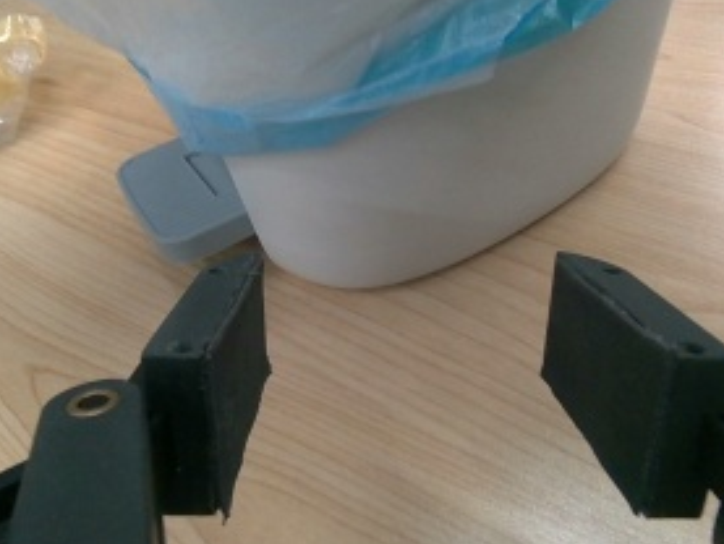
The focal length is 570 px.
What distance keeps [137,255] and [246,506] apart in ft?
0.407

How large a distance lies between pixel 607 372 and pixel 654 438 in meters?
0.013

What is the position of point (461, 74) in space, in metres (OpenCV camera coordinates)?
(0.023, -0.045, 0.130)

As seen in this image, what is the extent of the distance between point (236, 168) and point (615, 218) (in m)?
0.137

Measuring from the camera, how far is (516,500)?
146mm

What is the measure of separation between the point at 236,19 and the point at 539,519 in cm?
13.8

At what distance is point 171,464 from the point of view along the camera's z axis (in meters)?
0.071

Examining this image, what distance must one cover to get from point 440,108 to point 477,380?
0.080 meters

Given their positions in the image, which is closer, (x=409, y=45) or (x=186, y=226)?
(x=409, y=45)

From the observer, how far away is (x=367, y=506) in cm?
15.1

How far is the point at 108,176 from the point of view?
11.02 inches

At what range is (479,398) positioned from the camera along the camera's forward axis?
0.168 metres

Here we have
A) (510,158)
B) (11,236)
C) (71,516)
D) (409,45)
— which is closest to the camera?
(71,516)

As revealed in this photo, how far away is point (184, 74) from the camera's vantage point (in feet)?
0.471

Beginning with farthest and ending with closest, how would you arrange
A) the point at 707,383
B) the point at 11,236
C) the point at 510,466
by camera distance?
the point at 11,236 → the point at 510,466 → the point at 707,383

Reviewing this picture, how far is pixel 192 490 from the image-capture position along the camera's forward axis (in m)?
0.073

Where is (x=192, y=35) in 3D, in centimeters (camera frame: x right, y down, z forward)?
(-3.9, -5.5, 13.0)

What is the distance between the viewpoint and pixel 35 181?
11.32 inches

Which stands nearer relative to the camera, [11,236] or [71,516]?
[71,516]

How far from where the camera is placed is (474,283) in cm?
19.7

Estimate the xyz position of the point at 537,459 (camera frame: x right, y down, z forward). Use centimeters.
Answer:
(4.7, 5.0, 15.3)

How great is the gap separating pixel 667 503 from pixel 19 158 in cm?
33.8

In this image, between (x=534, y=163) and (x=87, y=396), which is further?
(x=534, y=163)
